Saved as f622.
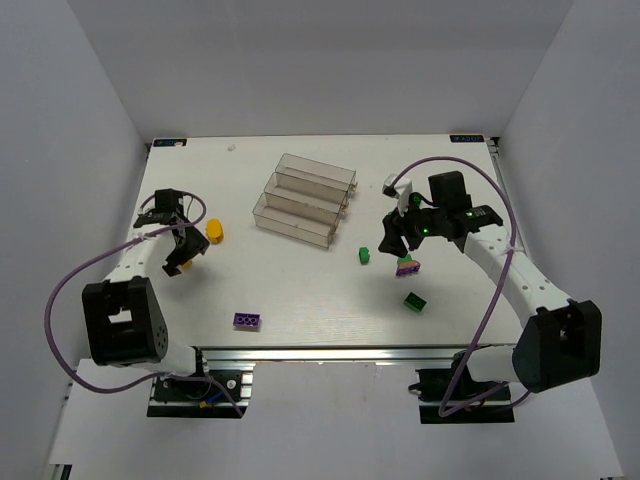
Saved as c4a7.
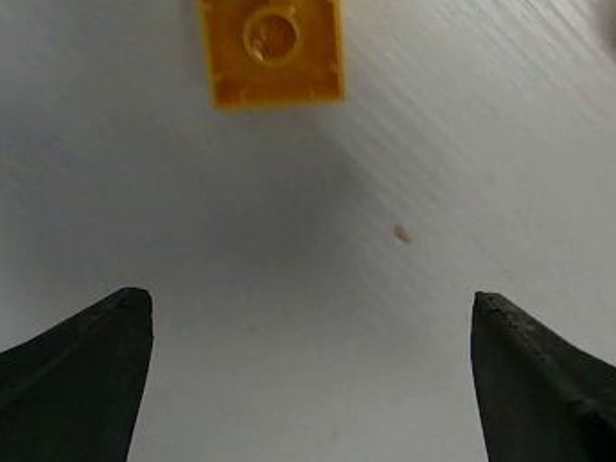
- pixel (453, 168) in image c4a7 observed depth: 19.6 centimetres
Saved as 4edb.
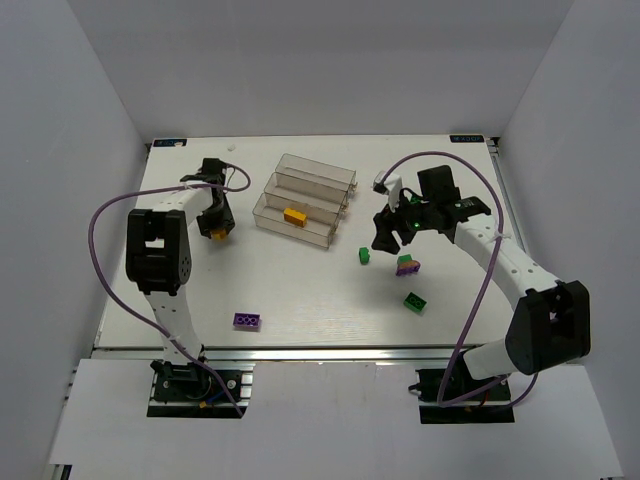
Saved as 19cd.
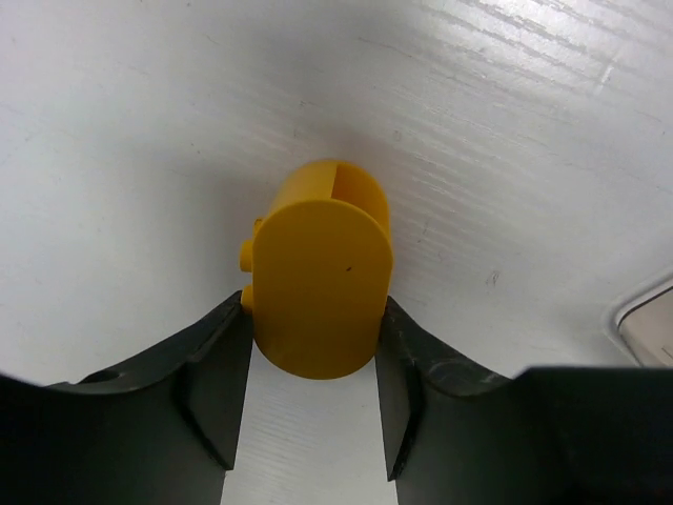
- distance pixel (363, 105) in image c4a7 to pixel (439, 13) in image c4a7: 3.0 centimetres
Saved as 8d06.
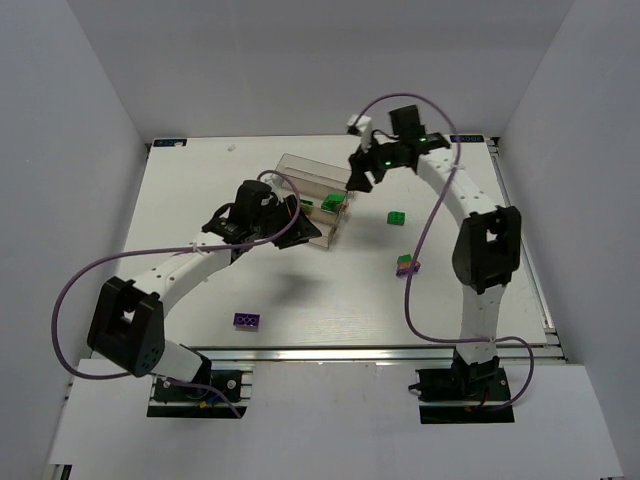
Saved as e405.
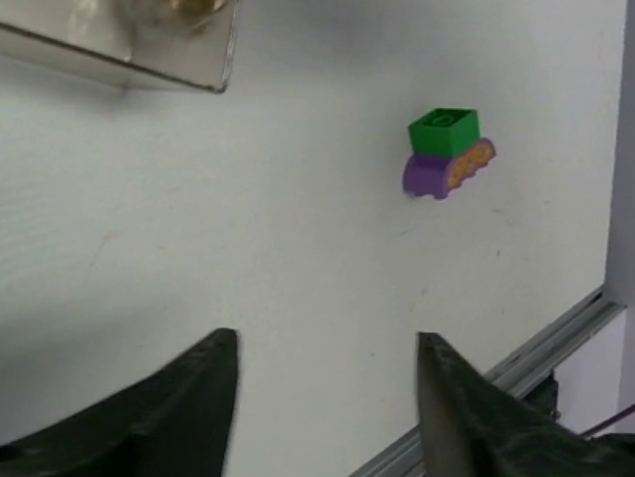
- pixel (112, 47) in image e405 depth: 25.5 centimetres
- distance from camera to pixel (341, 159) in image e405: 35.6 centimetres
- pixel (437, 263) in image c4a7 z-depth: 21.0 centimetres
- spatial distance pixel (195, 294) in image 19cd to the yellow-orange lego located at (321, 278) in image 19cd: 7.1 centimetres
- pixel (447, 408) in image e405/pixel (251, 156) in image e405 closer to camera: pixel (447, 408) in image e405
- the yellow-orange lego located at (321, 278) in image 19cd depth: 11.4 centimetres
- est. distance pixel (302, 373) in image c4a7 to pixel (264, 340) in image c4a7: 1.8 centimetres
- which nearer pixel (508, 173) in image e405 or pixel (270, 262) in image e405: pixel (270, 262) in image e405
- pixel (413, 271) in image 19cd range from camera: 14.8 centimetres
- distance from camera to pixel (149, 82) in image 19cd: 12.4 centimetres
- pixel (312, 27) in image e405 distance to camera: 32.6 centimetres
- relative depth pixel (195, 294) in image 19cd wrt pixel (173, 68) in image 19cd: 4.2 centimetres
